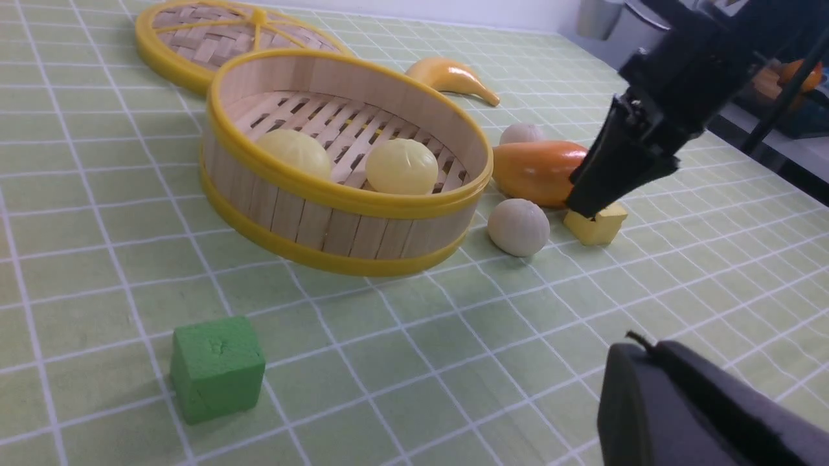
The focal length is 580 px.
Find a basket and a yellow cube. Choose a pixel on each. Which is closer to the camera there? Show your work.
Basket: at (352, 230), depth ≈ 38.1 cm
Yellow cube: at (594, 230), depth ≈ 52.3 cm
Comparison: 38.1 < 52.3
Answer: basket
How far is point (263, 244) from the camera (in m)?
0.395
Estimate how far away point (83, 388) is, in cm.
28.1
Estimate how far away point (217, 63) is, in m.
0.538
